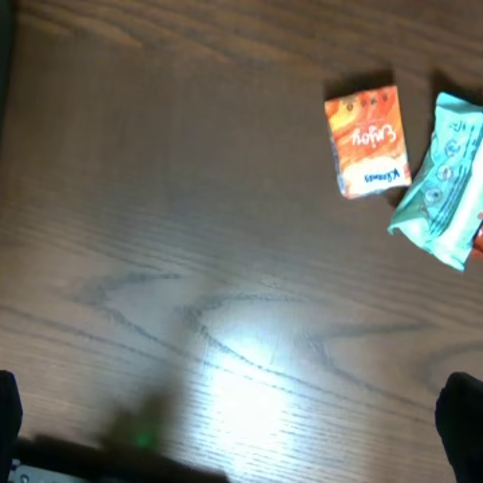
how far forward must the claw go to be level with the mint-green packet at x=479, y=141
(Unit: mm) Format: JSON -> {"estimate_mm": 232}
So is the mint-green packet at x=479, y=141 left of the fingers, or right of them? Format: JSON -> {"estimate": "right"}
